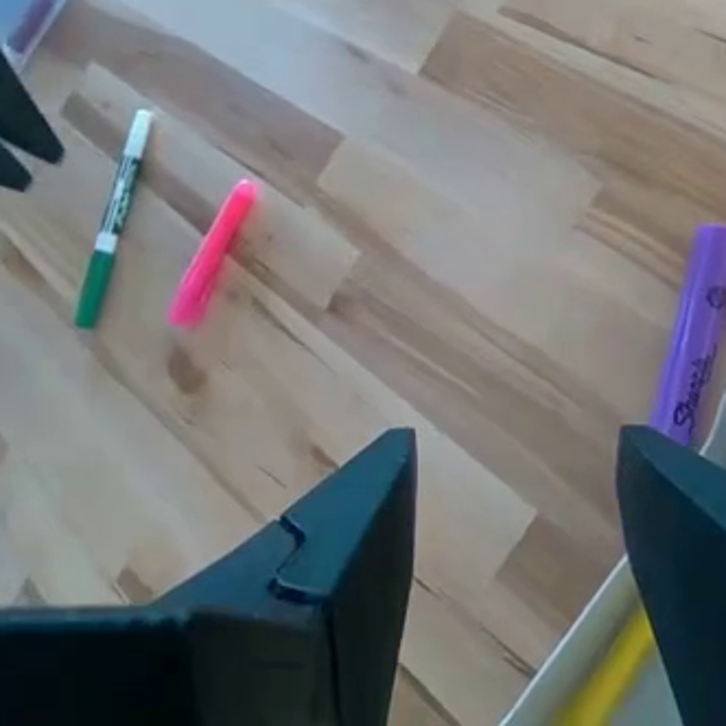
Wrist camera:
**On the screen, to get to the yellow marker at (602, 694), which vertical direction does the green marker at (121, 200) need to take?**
down

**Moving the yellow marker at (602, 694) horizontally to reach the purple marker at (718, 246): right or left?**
right

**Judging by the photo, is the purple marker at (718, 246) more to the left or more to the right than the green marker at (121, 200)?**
right

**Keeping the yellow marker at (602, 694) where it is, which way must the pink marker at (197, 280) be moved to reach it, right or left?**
right

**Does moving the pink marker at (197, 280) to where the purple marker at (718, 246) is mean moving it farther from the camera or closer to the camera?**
closer

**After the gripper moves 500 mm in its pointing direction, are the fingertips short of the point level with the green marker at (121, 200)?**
no

